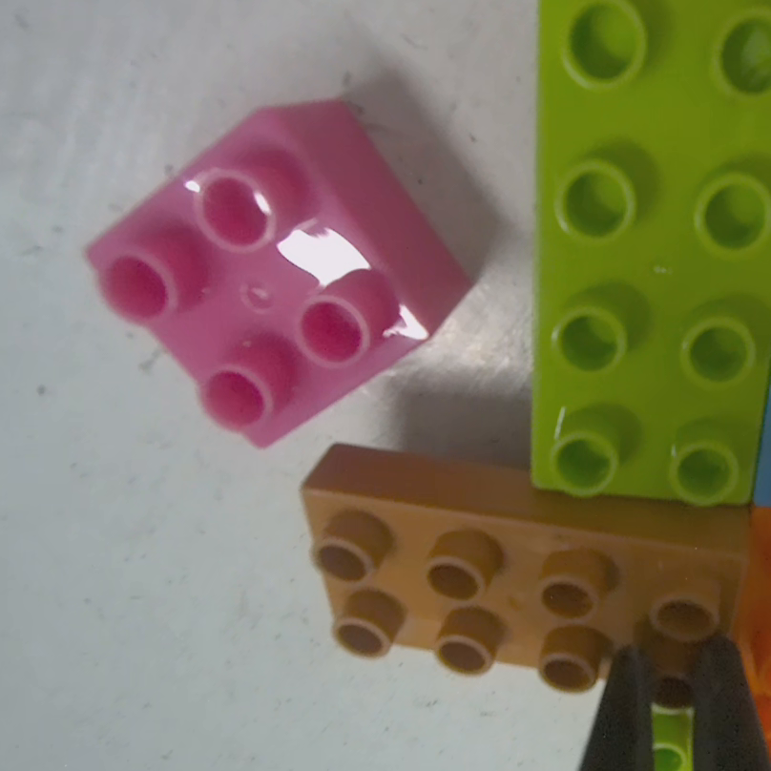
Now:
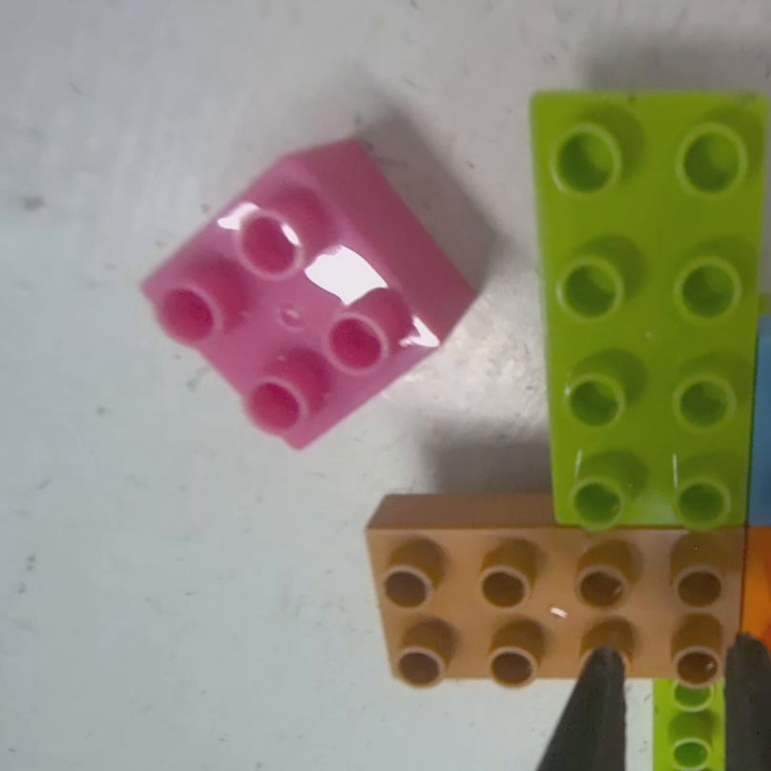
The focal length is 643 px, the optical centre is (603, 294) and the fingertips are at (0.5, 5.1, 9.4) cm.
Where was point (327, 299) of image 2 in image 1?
[302, 278]
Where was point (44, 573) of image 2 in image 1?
out of view
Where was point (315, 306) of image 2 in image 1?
[287, 286]
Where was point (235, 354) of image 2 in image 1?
[191, 336]
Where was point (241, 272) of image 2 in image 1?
[202, 241]
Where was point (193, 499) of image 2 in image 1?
[142, 495]
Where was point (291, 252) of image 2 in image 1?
[261, 222]
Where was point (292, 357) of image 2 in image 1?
[258, 343]
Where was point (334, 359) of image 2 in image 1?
[306, 348]
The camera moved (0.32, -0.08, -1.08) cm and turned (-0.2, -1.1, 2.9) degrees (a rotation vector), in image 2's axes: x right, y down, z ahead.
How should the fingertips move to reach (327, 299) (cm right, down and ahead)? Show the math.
In image 1: (302, 278)
Lens distortion: small
With the camera's turn undone = (302, 278) rotated by (0.2, 1.1, -2.9) degrees = (316, 291)
Parallax in x = 316 - 327 = -11 px
Pixels from centre = 316 - 603 = -287 px
Depth = (focal length * move right - pixels from centre * move ahead) / parallax = (643 * 0.32 - (-287) * (-1.08)) / (-11) = (205.76 - 309.96) / (-11) = -104.2 / (-11) = 9.5 cm
Right of the camera = (x - centre x) * depth / focal length = (327 - 603) * 9.5 / 643 = -4.1 cm
Down from the camera = (y - centre y) * depth / focal length = (299 - 294) * 9.5 / 643 = 0.1 cm
From the fingertips = (right, down, depth) - fingertips = (-4.1, 0.1, 9.5) - (0.5, 5.1, 9.4) = (-4.6, -5.0, 0.1) cm
Between the fingers? no
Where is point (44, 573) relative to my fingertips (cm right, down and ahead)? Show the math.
In image 1: out of view, so can't triangulate
Depth by eye: about 12.8 cm
Right of the camera: about -11.2 cm
Down from the camera: about 5.2 cm
From the fingertips = (right, down, depth) - fingertips = (-11.2, 5.2, 12.8) - (0.5, 5.1, 9.4) = (-11.7, 0.1, 3.4) cm
Between the fingers? no
